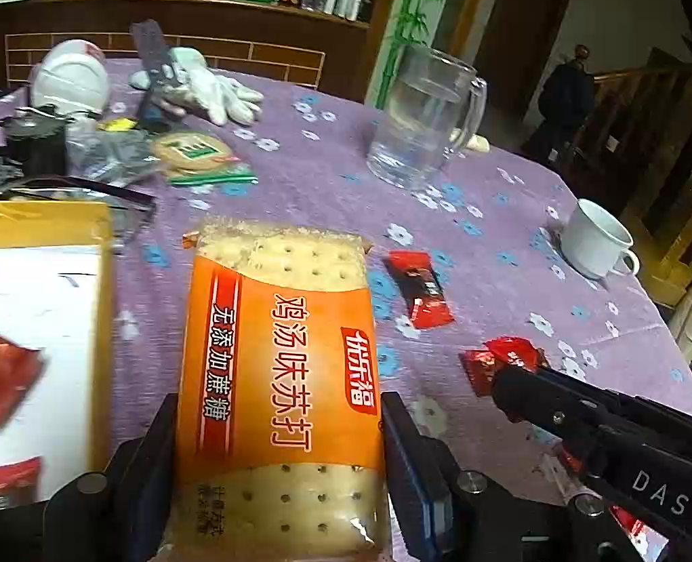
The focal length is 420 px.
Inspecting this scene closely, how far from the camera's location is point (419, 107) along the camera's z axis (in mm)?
394

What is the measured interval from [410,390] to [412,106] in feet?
0.943

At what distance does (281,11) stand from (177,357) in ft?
3.470

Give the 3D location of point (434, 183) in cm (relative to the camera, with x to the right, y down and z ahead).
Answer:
(10.6, -11.5, 48.0)

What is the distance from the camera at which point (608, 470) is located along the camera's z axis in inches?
3.64

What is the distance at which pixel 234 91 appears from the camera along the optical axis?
47.7 cm

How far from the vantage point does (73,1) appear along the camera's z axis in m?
0.753

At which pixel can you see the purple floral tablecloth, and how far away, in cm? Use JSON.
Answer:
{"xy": [472, 188], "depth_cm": 49.8}

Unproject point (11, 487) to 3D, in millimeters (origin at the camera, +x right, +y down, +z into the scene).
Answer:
(-133, 85, 114)

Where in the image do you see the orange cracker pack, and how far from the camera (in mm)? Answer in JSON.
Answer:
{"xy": [278, 392], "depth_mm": 106}

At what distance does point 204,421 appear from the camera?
0.095 meters

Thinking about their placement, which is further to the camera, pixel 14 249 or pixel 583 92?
pixel 583 92

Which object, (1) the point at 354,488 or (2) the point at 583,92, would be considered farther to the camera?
(2) the point at 583,92

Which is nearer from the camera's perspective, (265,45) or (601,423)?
(601,423)

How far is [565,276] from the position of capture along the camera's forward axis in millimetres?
418

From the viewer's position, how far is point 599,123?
2835 millimetres

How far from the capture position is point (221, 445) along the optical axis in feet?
0.304

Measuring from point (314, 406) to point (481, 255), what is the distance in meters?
0.323

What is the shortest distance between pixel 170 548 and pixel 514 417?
0.451ft
